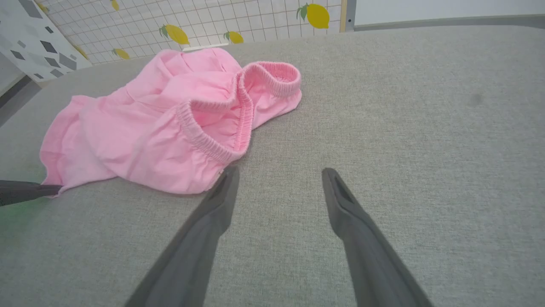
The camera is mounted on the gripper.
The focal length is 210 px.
Q: Looking at this photo, what's the depth of the surface at 180,90?
A: The picture puts the surface at 180,90 at a depth of 8.7 inches.
Q: How far would I have to move to get from the surface at 60,40 to the surface at 93,77 in a straight line?
A: The surface at 60,40 and the surface at 93,77 are 35.0 inches apart.
Q: For this image, is the surface at 183,201 less than 20 inches away from the camera?
A: Yes
Q: how far past the surface at 39,171 is the surface at 93,77, depth-wise
A: The depth of the surface at 93,77 exceeds that of the surface at 39,171 by 5.9 inches.
